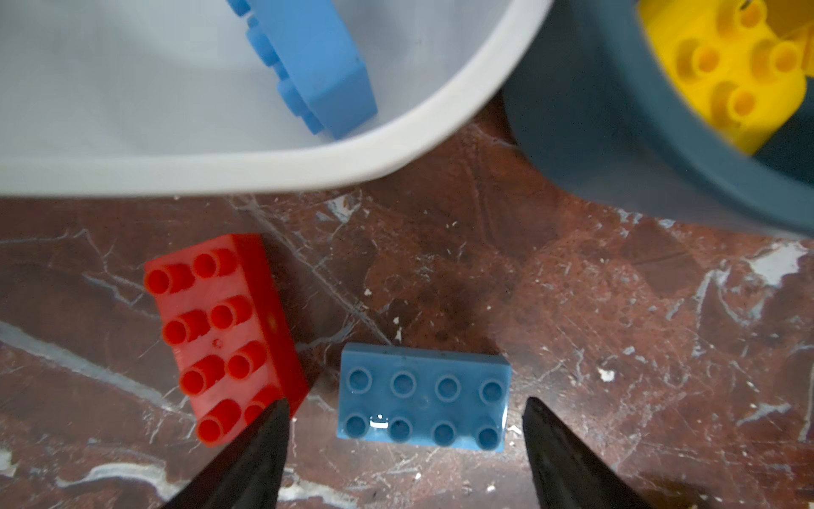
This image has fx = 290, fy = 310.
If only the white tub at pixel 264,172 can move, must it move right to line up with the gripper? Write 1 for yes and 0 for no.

1

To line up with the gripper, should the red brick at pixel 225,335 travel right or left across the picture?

right

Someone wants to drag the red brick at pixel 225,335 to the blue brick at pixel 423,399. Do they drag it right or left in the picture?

right

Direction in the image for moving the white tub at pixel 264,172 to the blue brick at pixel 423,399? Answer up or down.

down

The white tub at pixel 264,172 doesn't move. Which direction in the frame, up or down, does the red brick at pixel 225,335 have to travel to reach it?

up

